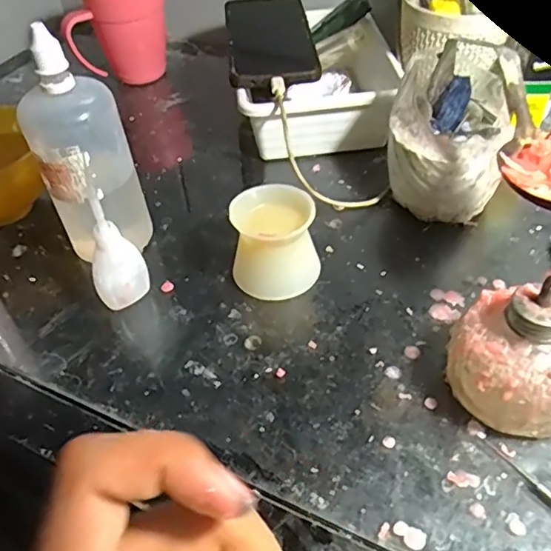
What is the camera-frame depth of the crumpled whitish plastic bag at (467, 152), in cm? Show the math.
Edge pixels: (451, 39), (451, 222)
True size parallel to the image plane ≈ 13.6 cm
Size in the image = 222 - 39 = 183 px
Focal length ≈ 560 px
Distance = focal length × true size / size in the image = 560 × 13.6 / 183 = 41.6 cm
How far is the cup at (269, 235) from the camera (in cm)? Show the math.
Edge pixels: (274, 184), (274, 301)
True size parallel to the image plane ≈ 8.0 cm
Size in the image = 301 - 184 = 117 px
Distance = focal length × true size / size in the image = 560 × 8.0 / 117 = 38.3 cm
